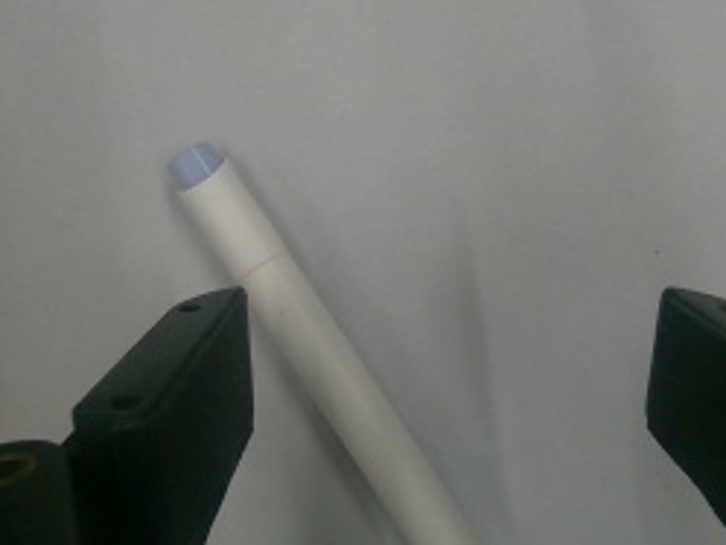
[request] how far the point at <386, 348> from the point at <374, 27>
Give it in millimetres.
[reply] roughly 73 mm
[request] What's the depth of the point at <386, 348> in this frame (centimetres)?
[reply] roughly 14.0 cm
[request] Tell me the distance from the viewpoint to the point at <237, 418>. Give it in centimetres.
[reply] roughly 9.1 cm
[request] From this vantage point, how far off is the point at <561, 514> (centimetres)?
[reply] roughly 14.0 cm
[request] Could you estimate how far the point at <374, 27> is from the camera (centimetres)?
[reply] roughly 14.5 cm
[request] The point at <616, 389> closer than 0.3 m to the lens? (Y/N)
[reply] Y
